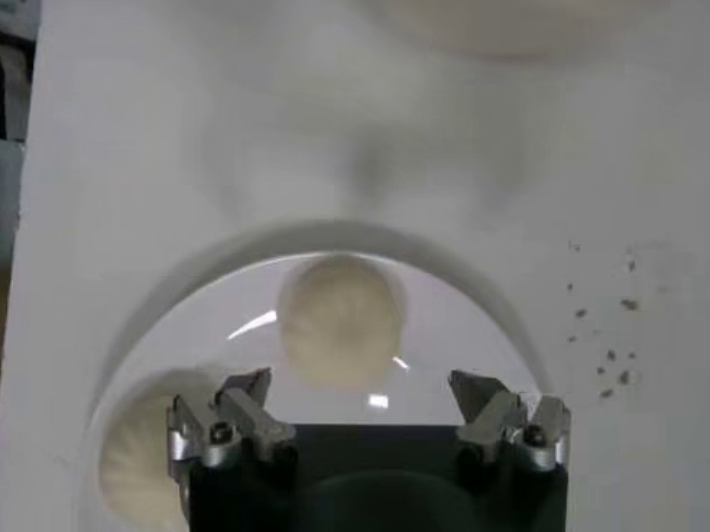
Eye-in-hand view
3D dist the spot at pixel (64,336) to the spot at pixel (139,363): 6.3 centimeters.
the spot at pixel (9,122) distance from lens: 75.8 centimeters.
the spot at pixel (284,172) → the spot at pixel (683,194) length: 31.4 centimeters.
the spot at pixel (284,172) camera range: 33.7 centimeters.
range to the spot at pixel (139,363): 29.7 centimeters.
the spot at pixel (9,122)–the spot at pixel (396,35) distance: 73.0 centimeters.
